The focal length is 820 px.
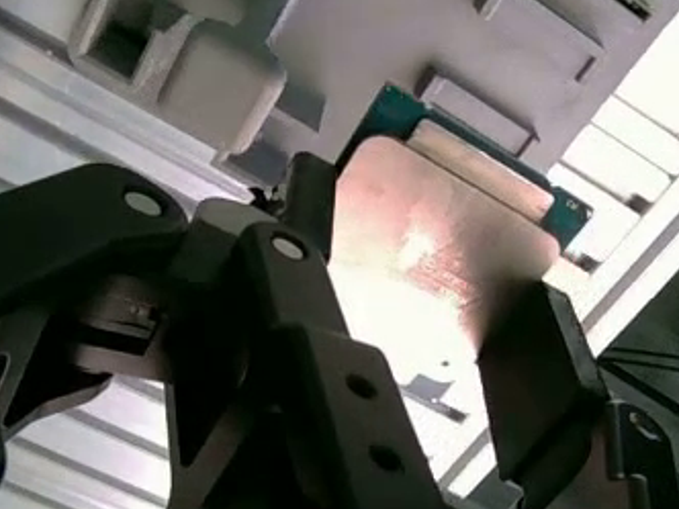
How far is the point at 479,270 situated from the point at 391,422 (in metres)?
0.069

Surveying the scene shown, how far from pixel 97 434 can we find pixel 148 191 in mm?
414

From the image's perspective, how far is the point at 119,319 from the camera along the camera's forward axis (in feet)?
0.342

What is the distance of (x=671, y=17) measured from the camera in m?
0.351

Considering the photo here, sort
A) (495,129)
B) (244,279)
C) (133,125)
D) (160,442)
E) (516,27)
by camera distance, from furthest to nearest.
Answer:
(160,442)
(133,125)
(495,129)
(516,27)
(244,279)

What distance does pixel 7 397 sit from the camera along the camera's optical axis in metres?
0.092

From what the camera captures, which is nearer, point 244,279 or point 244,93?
point 244,279

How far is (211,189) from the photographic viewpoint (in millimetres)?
409

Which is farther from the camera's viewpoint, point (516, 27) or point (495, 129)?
point (495, 129)

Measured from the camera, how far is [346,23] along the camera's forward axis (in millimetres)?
360

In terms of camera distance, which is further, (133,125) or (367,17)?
(133,125)

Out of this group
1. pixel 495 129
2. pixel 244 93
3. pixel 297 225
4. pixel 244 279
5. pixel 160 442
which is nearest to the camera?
pixel 244 279

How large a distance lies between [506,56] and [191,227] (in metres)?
0.279

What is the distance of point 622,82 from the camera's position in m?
0.366

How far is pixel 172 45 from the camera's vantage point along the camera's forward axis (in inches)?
13.93

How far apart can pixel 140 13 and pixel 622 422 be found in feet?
0.983

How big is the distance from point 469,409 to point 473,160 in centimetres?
34.9

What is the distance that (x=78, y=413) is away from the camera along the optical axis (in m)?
0.482

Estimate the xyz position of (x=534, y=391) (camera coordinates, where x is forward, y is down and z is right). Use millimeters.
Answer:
(135, 23, 33)

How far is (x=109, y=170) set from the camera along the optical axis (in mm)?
110

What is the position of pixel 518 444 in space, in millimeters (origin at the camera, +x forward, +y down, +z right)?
(131, 31, 30)

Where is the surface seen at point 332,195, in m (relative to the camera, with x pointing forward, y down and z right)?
(0.136, -0.010, -0.001)
